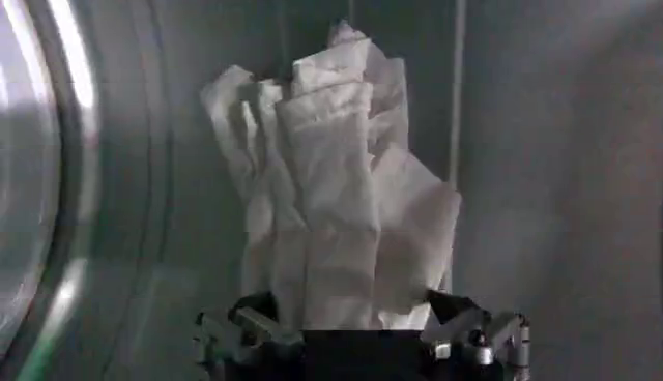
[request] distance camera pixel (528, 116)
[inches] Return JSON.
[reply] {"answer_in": 11.8}
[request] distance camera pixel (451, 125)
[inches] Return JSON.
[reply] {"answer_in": 12.4}
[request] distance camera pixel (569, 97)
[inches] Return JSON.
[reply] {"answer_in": 11.6}
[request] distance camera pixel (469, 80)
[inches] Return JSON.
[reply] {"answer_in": 12.6}
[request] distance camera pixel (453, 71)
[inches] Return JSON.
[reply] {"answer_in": 12.8}
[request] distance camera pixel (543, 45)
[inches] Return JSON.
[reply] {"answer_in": 12.2}
